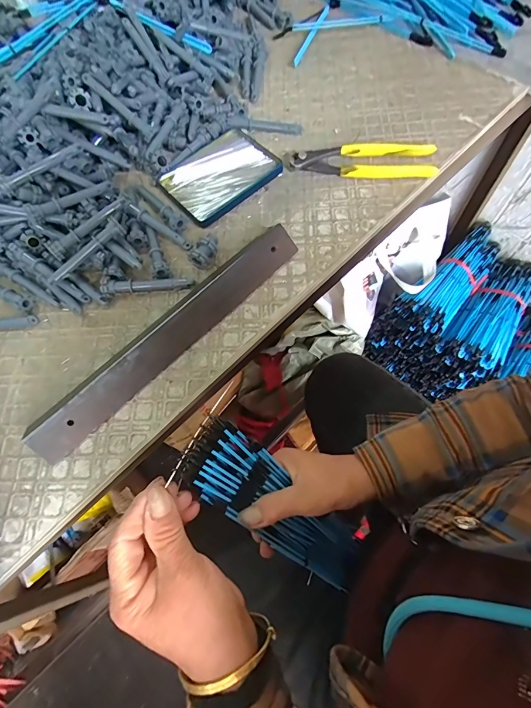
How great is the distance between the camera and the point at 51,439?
0.322m

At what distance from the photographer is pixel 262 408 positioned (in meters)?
1.051

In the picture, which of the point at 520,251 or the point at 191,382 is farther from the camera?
the point at 520,251

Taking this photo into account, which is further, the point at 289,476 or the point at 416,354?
the point at 416,354

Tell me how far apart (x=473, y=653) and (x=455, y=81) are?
0.602m

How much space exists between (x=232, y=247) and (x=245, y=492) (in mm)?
257

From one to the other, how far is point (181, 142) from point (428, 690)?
55.4 centimetres

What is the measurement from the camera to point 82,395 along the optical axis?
1.071ft

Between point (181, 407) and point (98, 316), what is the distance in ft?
0.461

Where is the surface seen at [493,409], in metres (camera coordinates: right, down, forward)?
(0.198, 0.048, 0.317)

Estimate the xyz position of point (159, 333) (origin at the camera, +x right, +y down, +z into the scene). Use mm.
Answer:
(-102, -19, 349)

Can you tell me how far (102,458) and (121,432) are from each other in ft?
0.088

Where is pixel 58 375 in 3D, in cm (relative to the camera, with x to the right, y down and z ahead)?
(-20.6, 2.1, 36.3)

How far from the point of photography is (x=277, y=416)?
1045 mm

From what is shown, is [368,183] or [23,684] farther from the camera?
[23,684]

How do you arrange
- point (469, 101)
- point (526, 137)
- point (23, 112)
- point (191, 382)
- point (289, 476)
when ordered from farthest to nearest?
point (526, 137), point (469, 101), point (23, 112), point (191, 382), point (289, 476)

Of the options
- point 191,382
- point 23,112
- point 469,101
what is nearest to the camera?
point 191,382

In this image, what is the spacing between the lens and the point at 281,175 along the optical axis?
44.3 centimetres

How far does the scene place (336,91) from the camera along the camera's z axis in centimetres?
49.0

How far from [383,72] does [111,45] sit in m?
0.354

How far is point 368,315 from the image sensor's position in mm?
878

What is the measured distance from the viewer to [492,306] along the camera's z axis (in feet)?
2.526

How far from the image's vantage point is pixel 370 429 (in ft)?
1.688
